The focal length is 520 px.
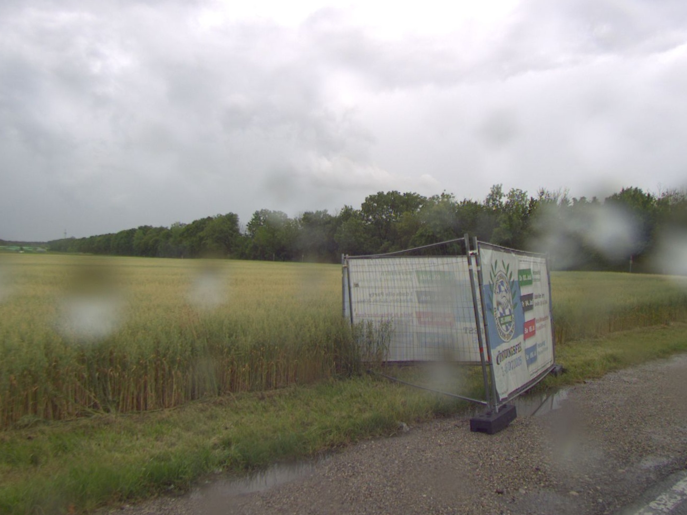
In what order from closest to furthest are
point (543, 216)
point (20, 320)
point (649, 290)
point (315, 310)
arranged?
1. point (20, 320)
2. point (315, 310)
3. point (649, 290)
4. point (543, 216)

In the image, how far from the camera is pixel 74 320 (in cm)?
692

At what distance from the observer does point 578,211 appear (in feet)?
261

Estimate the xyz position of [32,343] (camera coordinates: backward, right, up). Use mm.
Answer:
(-5531, -3328, -888)

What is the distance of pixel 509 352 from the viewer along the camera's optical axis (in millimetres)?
6193

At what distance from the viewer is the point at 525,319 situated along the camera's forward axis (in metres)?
6.95

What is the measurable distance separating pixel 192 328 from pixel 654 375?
23.8ft

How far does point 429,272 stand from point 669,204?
74119mm

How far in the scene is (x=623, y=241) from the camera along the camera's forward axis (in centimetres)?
6940

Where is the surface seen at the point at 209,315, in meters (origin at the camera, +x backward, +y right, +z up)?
(-7.71, -1.99, -0.83)

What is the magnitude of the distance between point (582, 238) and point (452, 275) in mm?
77035

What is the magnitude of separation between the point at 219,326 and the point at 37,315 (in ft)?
7.96

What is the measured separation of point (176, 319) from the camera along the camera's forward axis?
23.6 ft

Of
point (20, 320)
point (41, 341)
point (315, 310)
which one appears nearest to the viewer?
point (41, 341)

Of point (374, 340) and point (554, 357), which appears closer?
point (374, 340)

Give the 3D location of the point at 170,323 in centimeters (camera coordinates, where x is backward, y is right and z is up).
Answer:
(-706, -236, -87)

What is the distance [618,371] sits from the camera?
8.71m

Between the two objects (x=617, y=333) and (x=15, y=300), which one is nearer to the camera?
(x=15, y=300)

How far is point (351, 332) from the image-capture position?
824 cm

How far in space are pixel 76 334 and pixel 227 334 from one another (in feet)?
6.74

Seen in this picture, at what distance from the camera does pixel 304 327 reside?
788 centimetres

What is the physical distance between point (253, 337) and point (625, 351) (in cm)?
726

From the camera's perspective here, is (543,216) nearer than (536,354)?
No
